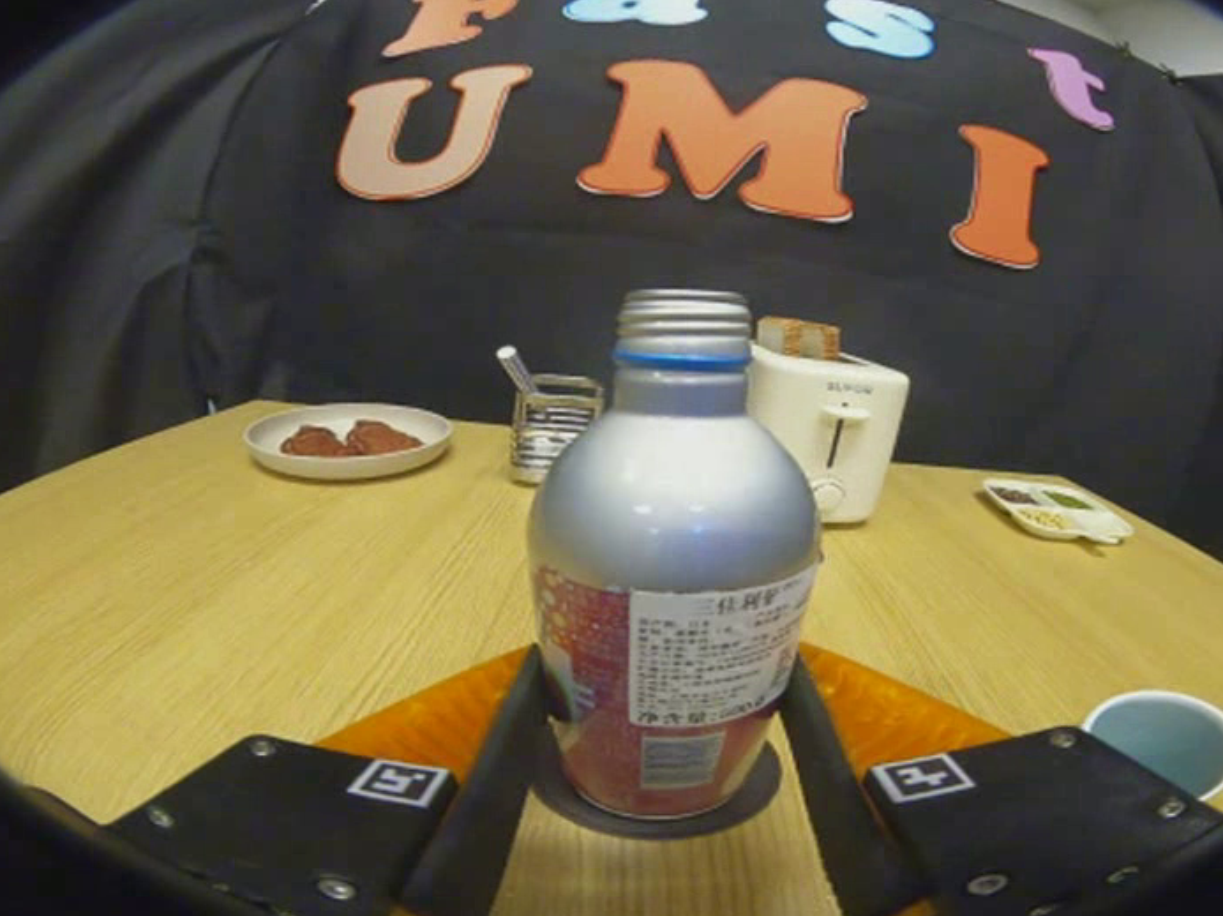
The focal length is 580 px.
Q: Let me know whether the bottle exceeds 0.044 m in width. Yes or no?
A: Yes.
Q: Estimate how far from the lens the small tray near x=1057, y=512 is.
A: 0.483 m.
